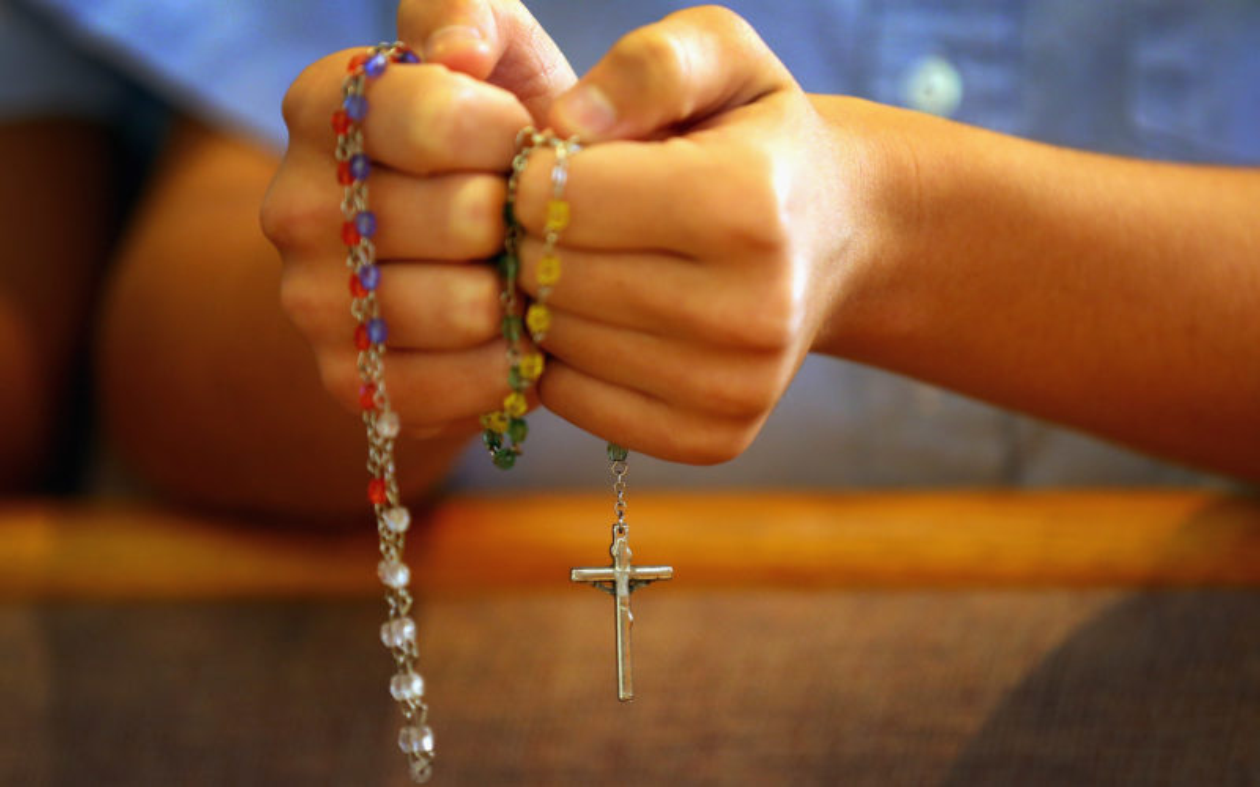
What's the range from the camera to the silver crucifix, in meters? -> approximately 0.38 m
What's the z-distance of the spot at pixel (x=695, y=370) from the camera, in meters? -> approximately 0.34 m
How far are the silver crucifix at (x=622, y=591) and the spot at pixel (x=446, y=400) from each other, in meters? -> approximately 0.06 m
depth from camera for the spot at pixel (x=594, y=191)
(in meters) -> approximately 0.33 m
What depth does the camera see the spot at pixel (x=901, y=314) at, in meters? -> approximately 0.39 m
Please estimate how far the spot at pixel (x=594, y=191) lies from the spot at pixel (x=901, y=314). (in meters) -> approximately 0.09 m
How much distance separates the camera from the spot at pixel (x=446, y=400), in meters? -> approximately 0.36 m
